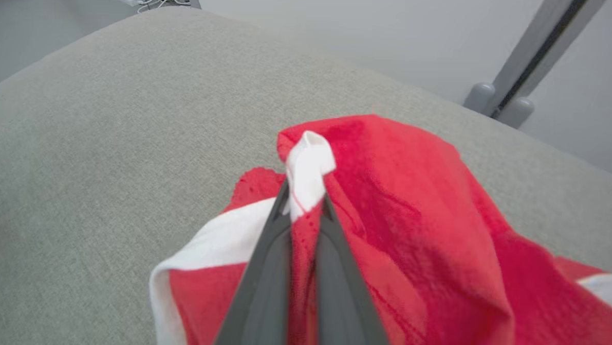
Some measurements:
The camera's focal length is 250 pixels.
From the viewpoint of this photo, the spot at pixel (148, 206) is 0.194 m away.
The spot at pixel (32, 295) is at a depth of 0.165 m.
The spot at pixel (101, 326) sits 0.153 m from the camera.
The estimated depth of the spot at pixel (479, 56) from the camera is 0.442 m.
